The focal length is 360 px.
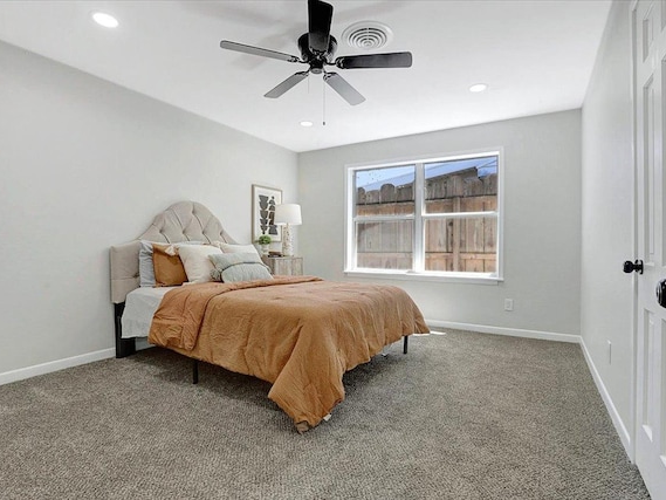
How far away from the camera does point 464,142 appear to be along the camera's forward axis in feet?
14.3

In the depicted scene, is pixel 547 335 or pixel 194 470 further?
pixel 547 335

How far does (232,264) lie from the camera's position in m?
3.35

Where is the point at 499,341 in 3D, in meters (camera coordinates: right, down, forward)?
(1.75, 0.96, 3.78)

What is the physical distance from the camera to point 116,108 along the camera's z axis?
3.26 meters

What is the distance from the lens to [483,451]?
5.74ft

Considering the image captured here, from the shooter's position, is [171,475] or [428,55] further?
[428,55]

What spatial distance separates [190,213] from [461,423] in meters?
3.21

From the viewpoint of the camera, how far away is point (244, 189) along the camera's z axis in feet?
15.3

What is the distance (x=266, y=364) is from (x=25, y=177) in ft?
7.69

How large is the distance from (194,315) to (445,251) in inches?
126

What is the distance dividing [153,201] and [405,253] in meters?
3.13

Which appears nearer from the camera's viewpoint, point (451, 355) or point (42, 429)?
point (42, 429)

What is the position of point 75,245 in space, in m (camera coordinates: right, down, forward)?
(-2.15, -0.04, 2.98)

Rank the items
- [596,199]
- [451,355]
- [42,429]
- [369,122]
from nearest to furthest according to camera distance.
1. [42,429]
2. [596,199]
3. [451,355]
4. [369,122]

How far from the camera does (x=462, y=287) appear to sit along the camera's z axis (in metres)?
4.33

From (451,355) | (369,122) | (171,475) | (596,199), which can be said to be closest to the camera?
(171,475)

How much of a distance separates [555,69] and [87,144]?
3961 millimetres

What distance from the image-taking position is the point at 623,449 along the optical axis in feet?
5.77

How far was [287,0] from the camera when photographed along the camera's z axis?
2.12m

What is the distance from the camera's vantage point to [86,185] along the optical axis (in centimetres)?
305

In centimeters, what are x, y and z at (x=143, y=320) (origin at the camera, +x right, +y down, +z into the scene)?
(-157, 58, 296)

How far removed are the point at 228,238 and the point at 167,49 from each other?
7.01 feet
